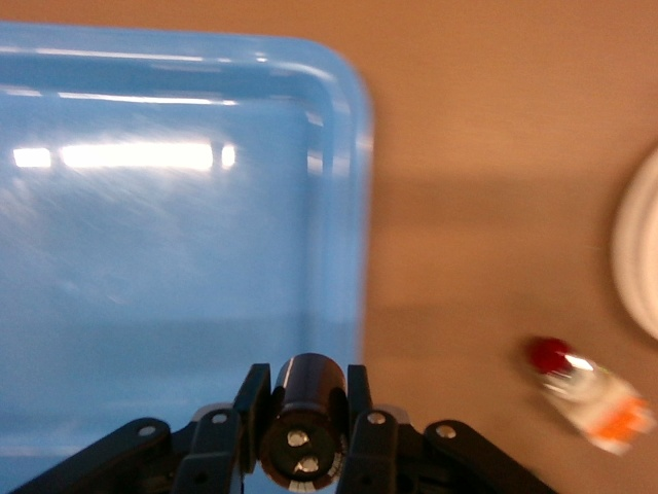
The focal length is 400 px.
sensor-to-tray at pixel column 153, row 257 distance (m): 0.231
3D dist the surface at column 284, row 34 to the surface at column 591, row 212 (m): 0.208
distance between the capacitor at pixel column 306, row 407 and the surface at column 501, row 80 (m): 0.203
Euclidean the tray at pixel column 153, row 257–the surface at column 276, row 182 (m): 0.084
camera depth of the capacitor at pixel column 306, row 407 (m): 0.127
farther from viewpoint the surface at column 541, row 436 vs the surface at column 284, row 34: surface at column 541, row 436
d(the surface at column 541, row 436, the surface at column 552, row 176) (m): 0.175
